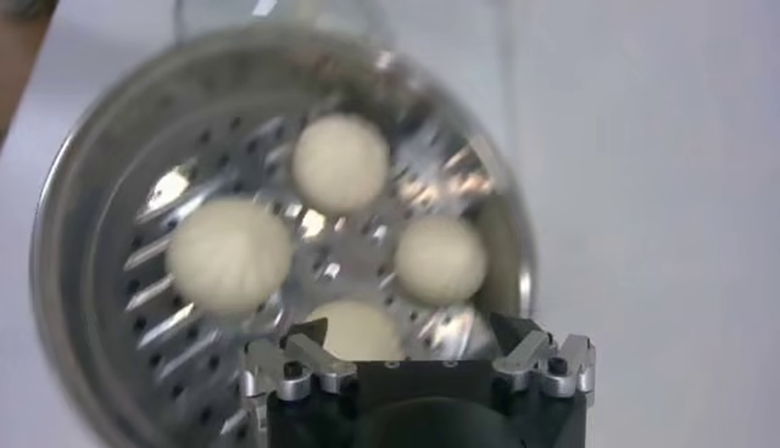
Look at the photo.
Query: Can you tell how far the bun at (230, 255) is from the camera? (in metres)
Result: 0.234 metres
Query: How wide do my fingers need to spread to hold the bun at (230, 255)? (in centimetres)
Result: 7.1 centimetres
